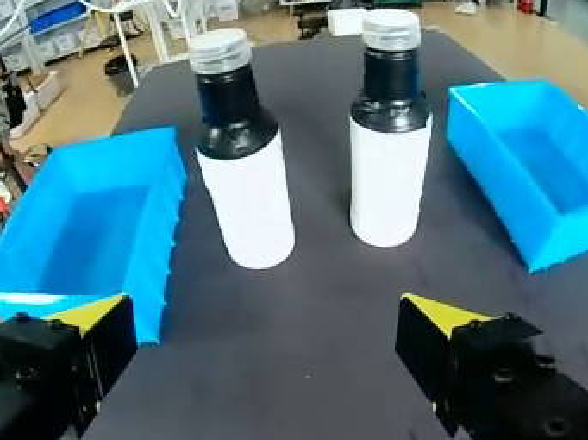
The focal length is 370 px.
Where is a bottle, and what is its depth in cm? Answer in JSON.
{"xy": [392, 119], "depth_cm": 24.2}
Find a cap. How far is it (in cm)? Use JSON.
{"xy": [392, 30], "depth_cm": 21.0}
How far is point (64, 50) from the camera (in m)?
3.707
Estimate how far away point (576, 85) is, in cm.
193.9
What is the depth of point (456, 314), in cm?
8.7
